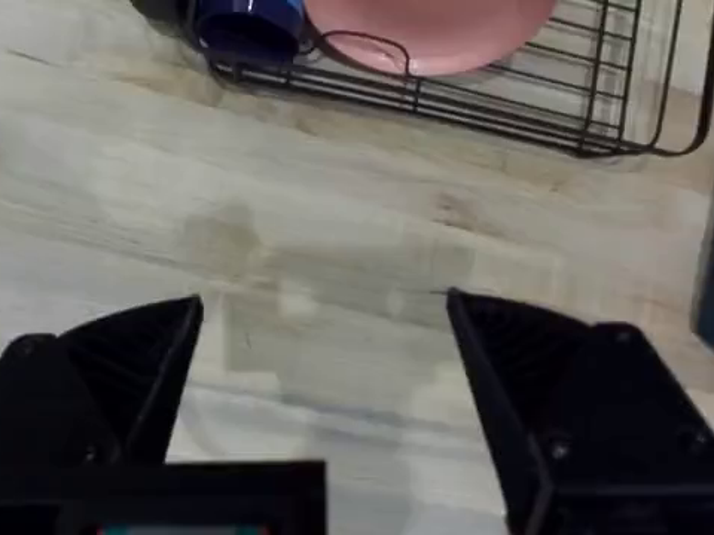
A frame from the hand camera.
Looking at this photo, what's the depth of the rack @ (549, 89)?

495 millimeters

